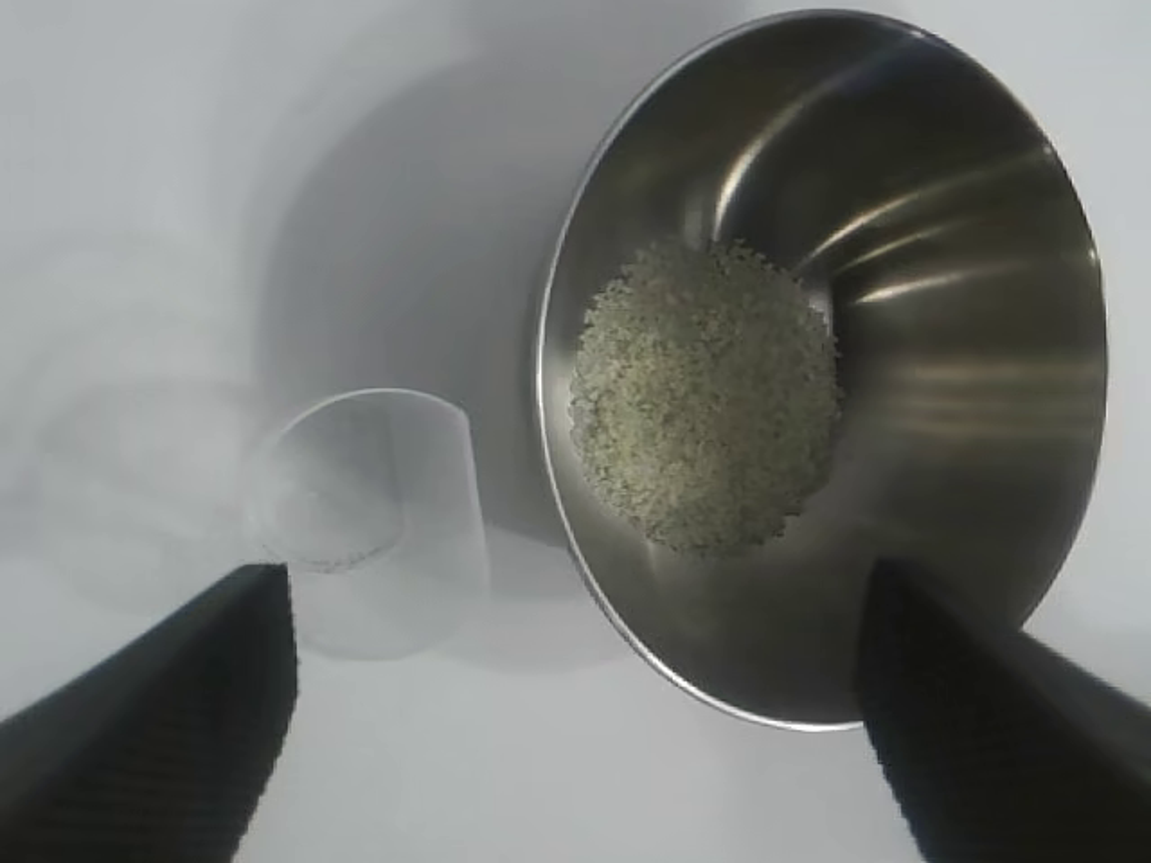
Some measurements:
Relative to the camera, the bowl at (840, 142) sits at a depth of 12.7 inches.
Relative to the camera, the rice at (705, 394) sits at a depth of 14.5 inches.
The breadth of the rice at (705, 394) is about 4.3 inches.
